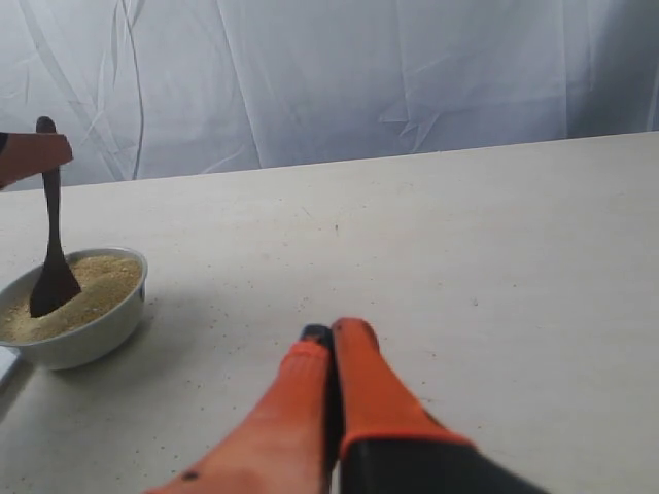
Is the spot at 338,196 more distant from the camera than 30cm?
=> yes
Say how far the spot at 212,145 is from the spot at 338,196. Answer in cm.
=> In the real scene, the spot at 212,145 and the spot at 338,196 are separated by 29.0cm, point to point.
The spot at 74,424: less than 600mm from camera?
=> yes
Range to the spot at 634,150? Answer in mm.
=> The distance from the camera to the spot at 634,150 is 562mm.
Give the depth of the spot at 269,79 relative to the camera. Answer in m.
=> Along the camera's viewing axis, the spot at 269,79 is 0.709m out.
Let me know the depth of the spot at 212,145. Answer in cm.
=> Relative to the camera, the spot at 212,145 sits at a depth of 77.9cm.
